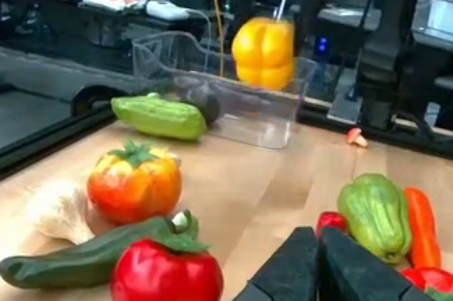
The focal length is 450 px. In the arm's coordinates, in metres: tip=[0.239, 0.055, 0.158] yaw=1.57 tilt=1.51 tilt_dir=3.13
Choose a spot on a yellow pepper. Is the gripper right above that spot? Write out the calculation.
Yellow pepper: pixel (265, 36)
Where the gripper would land: below the image
Gap right in the image: about -0.020 m
Gap up in the image: about 0.414 m
Image right, in the arm's axes = (cos(yaw), sin(yaw)) = (cos(1.57), sin(1.57)) = (0.001, 1.000)
Image up, in the arm's axes = (-sin(yaw), cos(yaw)) = (-1.000, 0.001)
Move = gap right * image right + gap up * image up = -0.020 * (0.001, 1.000) + 0.414 * (-1.000, 0.001) = (-0.414, -0.020) m
Goal = tip + move = (0.239, 0.055) + (-0.414, -0.020) = (-0.175, 0.035) m
Distance to move = sqrt((-0.414)^2 + (-0.020)^2) = 0.414 m
Lined up (within 0.02 m)? 0.414 >= 0.02, so no
